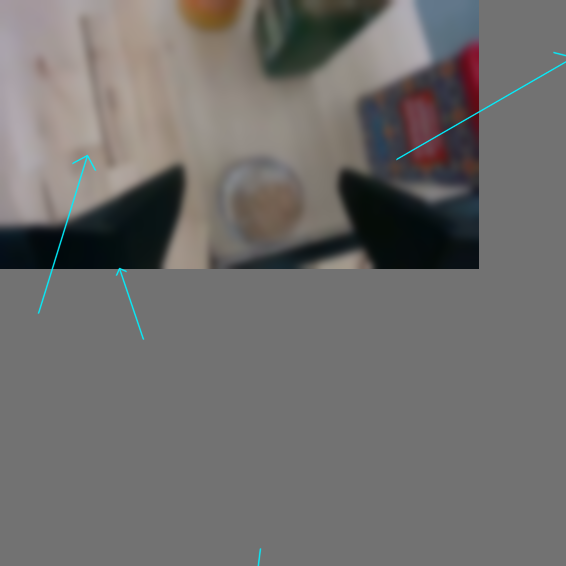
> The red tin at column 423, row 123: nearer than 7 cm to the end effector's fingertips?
No
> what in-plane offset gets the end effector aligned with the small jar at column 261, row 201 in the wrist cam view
Left by 0.2 cm and down by 0.5 cm
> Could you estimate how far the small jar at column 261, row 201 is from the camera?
10.1 cm
